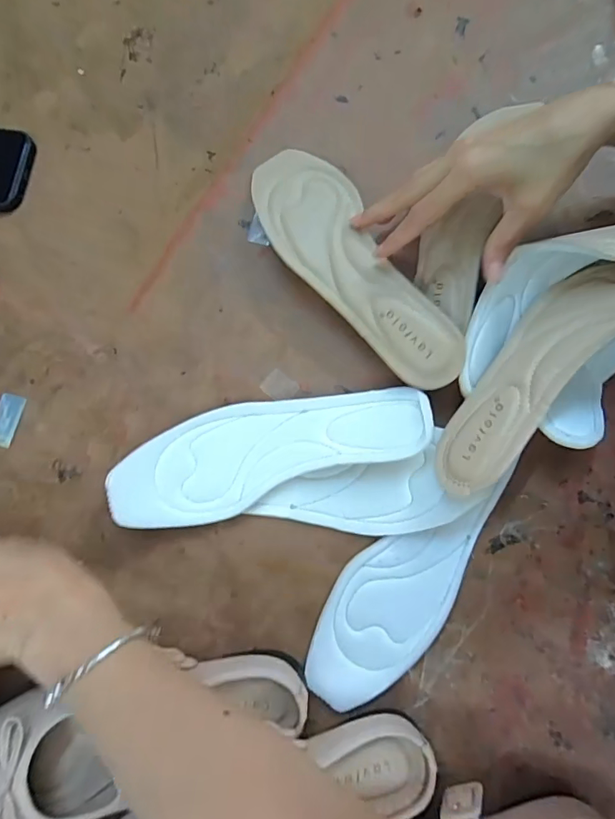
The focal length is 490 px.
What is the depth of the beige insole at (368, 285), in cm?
37.9
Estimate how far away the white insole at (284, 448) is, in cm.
36.3
